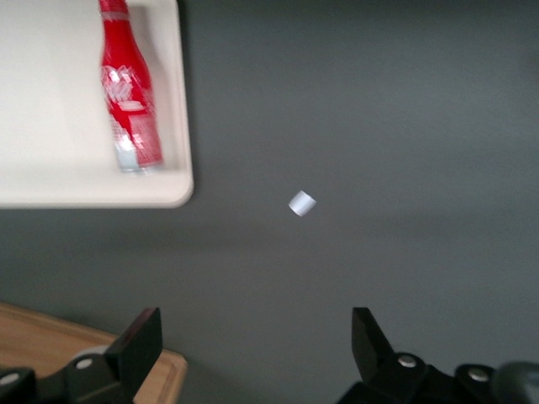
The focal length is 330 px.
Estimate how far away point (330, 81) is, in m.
0.39
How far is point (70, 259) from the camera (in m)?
0.46
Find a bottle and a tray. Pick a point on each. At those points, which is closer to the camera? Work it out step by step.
Bottle: at (126, 80), depth ≈ 33.9 cm
Tray: at (56, 153), depth ≈ 41.2 cm
Compare the depths: 33.9 < 41.2
Closer to the camera: bottle
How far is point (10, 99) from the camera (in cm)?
39.1
